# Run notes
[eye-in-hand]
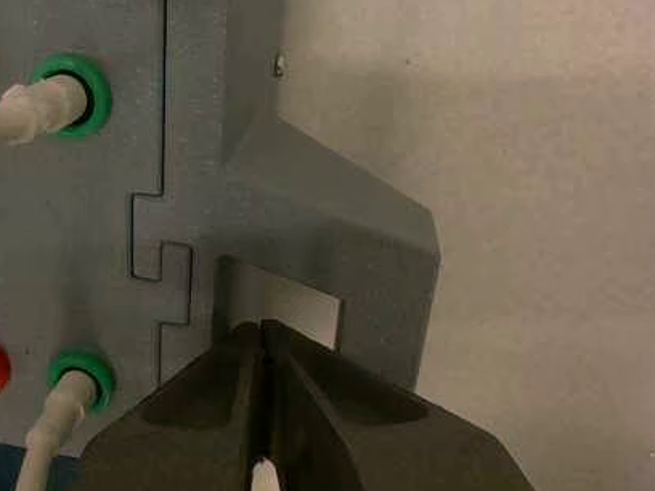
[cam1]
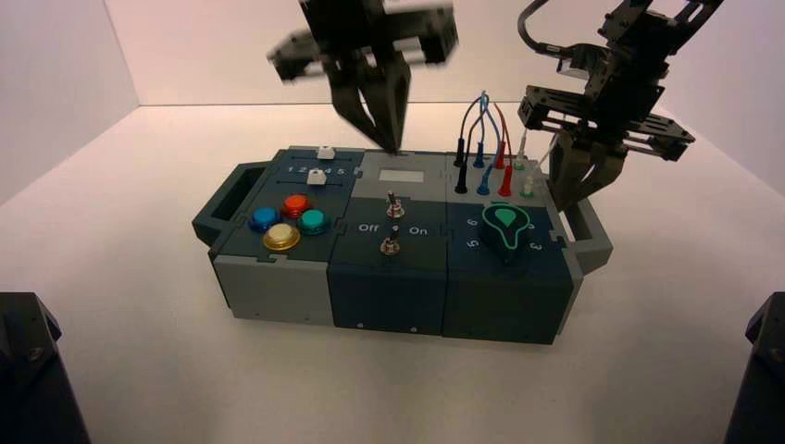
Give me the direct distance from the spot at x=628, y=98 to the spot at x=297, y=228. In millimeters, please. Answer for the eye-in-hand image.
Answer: 82 mm
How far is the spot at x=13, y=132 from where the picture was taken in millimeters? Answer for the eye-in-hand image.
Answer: 90 mm
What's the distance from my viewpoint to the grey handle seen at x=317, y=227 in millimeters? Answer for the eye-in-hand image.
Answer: 112 mm
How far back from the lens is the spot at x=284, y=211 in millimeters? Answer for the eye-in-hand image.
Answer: 111 mm
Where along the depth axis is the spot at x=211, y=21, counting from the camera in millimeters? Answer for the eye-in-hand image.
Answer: 99 mm
